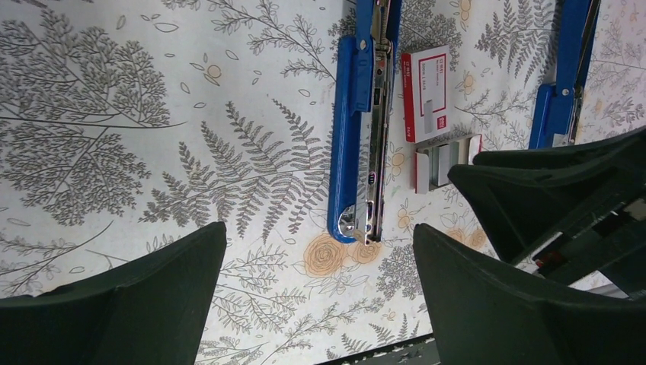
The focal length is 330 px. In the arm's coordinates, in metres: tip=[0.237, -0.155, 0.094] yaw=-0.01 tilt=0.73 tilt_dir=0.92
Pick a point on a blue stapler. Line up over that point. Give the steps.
Blue stapler: pixel (369, 47)
Where the gripper would land: (261, 178)
Gap right in the image ≈ 0.066 m
Gap up in the image ≈ 0.084 m
Image right, in the arm's axes = (cos(yaw), sin(yaw)) = (cos(-0.01), sin(-0.01)) = (1.000, -0.010)
Image up, in the arm's axes = (-sin(yaw), cos(yaw)) = (0.010, 1.000)
Move = gap right × image right + gap up × image up = 0.066 × (1.000, -0.010) + 0.084 × (0.010, 1.000) = (0.067, 0.083) m
Target = tip + move = (0.237, -0.155) + (0.067, 0.083) = (0.304, -0.072) m
Length of the move = √(0.067² + 0.083²) = 0.107 m
Lined up before the move (within 0.02 m)? 0.107 ≥ 0.02, so no
